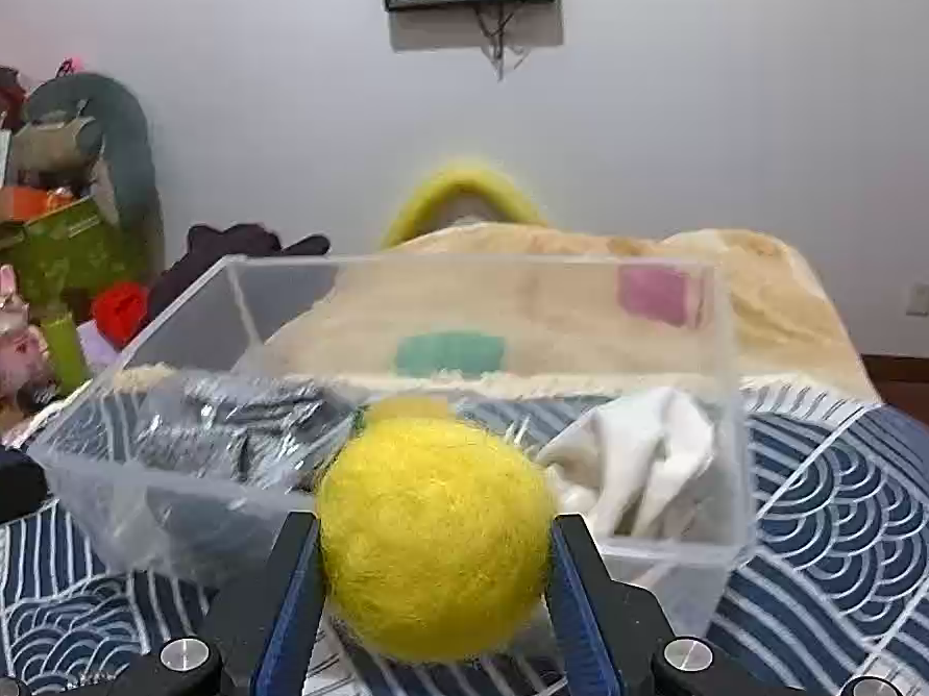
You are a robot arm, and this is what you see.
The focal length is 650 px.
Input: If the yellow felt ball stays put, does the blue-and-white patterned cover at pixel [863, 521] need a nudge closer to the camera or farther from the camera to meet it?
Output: Closer.
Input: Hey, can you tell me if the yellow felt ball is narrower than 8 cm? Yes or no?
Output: Yes.
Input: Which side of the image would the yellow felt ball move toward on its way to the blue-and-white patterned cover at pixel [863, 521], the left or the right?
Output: Right.
